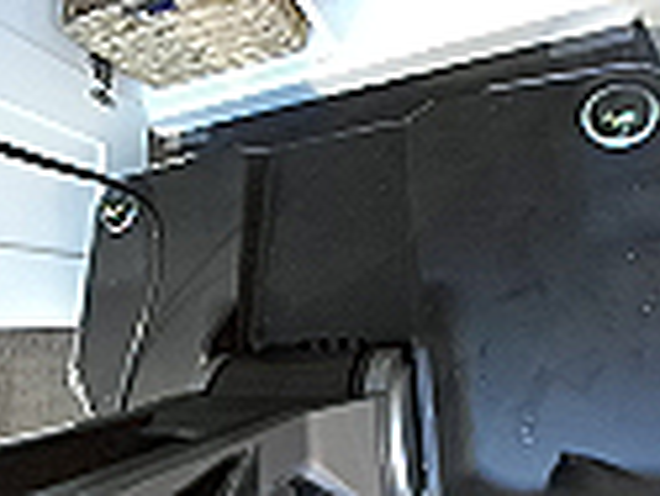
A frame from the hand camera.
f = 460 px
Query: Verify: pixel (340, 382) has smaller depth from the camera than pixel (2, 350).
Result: yes
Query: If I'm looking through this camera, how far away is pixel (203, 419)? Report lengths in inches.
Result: 10.0
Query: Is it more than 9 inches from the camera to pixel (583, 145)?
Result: yes
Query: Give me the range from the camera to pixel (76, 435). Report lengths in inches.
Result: 9.1
